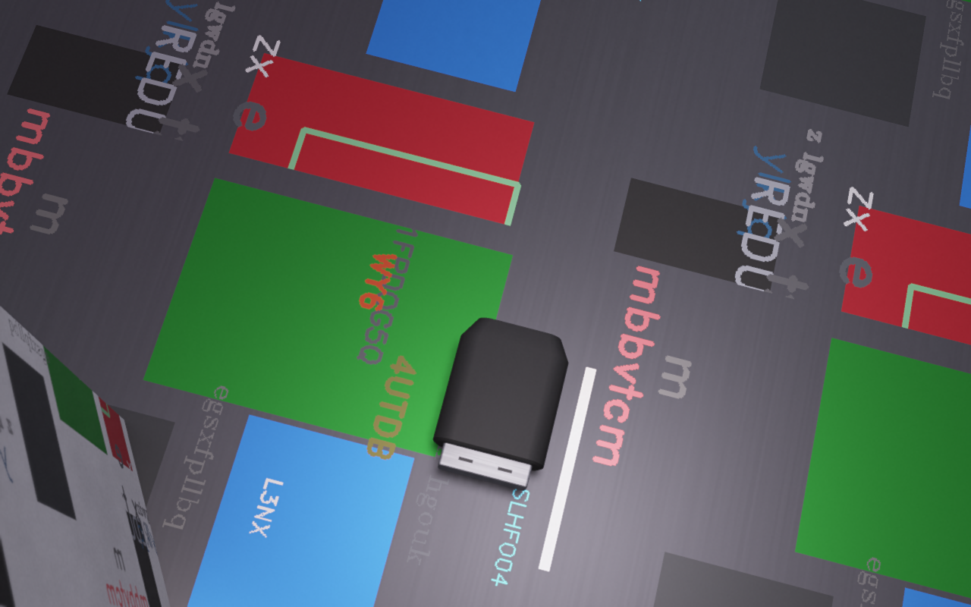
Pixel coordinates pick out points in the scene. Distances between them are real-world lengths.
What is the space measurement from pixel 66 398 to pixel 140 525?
57 millimetres

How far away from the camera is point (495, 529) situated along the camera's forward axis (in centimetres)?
33.4

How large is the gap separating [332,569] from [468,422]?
0.178ft

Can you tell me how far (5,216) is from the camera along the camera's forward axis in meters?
0.353

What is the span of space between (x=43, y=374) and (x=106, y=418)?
0.190ft

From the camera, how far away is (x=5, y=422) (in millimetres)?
215

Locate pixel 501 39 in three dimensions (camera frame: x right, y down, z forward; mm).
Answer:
(5, -83, 380)

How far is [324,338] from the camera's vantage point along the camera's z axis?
34.8 cm

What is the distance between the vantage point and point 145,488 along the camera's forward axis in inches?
13.07

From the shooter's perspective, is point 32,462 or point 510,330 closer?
point 32,462

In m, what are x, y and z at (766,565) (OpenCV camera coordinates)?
(0.078, 0.073, 0.335)

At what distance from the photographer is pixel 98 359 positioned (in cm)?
34.2

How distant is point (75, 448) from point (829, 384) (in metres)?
0.209

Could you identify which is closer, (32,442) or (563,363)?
(32,442)

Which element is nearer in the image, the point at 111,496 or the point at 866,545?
the point at 111,496

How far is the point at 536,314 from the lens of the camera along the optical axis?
1.159 ft

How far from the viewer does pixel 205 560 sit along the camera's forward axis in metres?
0.327
